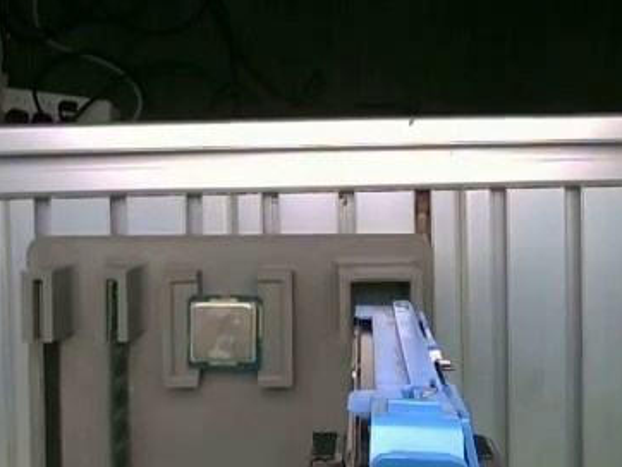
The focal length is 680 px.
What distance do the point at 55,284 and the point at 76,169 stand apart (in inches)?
2.46

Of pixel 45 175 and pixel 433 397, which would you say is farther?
pixel 45 175

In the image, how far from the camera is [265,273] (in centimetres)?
34.5

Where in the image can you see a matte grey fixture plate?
(299, 450)

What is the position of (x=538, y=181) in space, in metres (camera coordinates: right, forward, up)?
(0.121, 0.351, 0.028)

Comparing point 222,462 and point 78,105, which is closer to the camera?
point 222,462

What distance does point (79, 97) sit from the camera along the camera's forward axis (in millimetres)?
1214

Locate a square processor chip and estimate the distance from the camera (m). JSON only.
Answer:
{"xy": [224, 332], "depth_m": 0.345}

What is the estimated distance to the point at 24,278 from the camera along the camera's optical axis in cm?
33.9

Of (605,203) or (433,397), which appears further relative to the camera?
(605,203)

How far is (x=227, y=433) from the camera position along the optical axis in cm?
36.0

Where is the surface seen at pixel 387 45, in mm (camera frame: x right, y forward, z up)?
(135, 1182, 333)

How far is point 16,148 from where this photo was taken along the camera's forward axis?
14.39 inches

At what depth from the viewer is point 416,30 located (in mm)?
1177

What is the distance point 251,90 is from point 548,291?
0.921m

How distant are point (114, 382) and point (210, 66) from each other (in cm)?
93.4

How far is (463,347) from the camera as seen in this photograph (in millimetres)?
360

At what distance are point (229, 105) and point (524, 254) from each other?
3.016 feet

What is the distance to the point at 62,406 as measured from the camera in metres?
0.363
